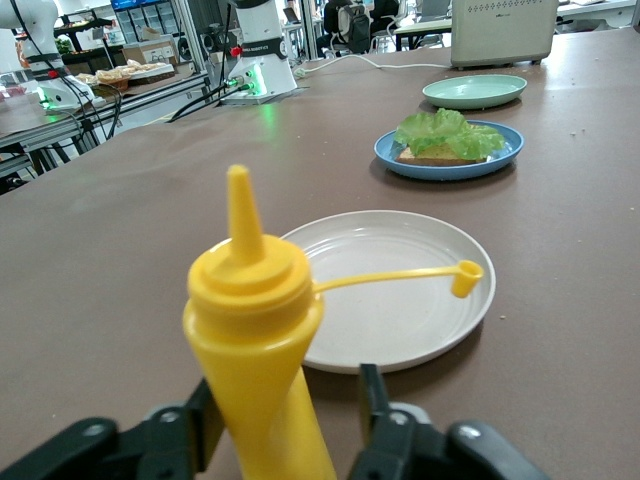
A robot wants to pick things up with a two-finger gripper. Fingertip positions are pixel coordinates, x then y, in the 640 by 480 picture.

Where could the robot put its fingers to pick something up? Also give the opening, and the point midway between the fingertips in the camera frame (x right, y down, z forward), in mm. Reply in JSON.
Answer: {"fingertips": [[401, 312], [409, 283]], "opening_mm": 35, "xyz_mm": [64, 43, 299]}

